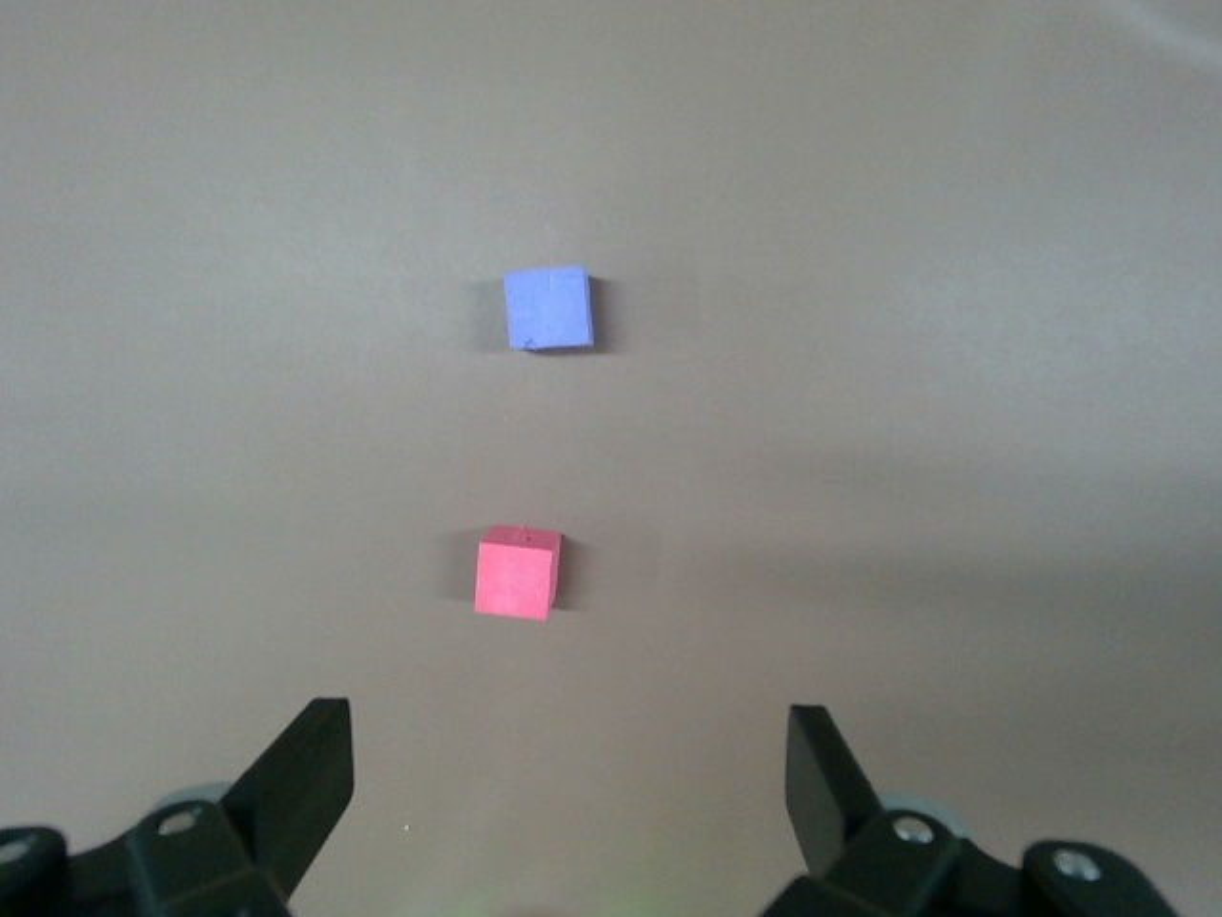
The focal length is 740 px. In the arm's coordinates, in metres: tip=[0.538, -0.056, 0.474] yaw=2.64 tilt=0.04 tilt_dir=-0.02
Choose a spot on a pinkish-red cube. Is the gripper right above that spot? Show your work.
Pinkish-red cube: pixel (520, 574)
Going straight down, the gripper lands at: (624, 480)
Gap right in the image ~ -0.085 m
Gap up in the image ~ -0.068 m
Image right, in the arm's axes = (cos(yaw), sin(yaw)) = (cos(2.64), sin(2.64)) = (-0.877, 0.481)
Image up, in the arm's axes = (-sin(yaw), cos(yaw)) = (-0.481, -0.877)
Move = gap right * image right + gap up * image up = -0.085 * (-0.877, 0.481) + (-0.068) * (-0.481, -0.877) = (0.107, 0.019) m
New position = tip + move = (0.538, -0.056) + (0.107, 0.019) = (0.645, -0.037) m
Distance to move = sqrt(0.107**2 + 0.019**2) = 0.109 m
Lined up (within 0.02 m)? 0.109 >= 0.02, so no
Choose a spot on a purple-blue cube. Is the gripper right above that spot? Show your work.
Purple-blue cube: pixel (548, 310)
Going straight down, the gripper lands at: (624, 480)
Gap right in the image ~ -0.054 m
Gap up in the image ~ 0.139 m
Image right, in the arm's axes = (cos(yaw), sin(yaw)) = (cos(2.64), sin(2.64)) = (-0.877, 0.481)
Image up, in the arm's axes = (-sin(yaw), cos(yaw)) = (-0.481, -0.877)
Move = gap right * image right + gap up * image up = -0.054 * (-0.877, 0.481) + 0.139 * (-0.481, -0.877) = (-0.020, -0.148) m
New position = tip + move = (0.538, -0.056) + (-0.020, -0.148) = (0.518, -0.204) m
Distance to move = sqrt((-0.020)**2 + (-0.148)**2) = 0.149 m
Lined up (within 0.02 m)? 0.149 >= 0.02, so no
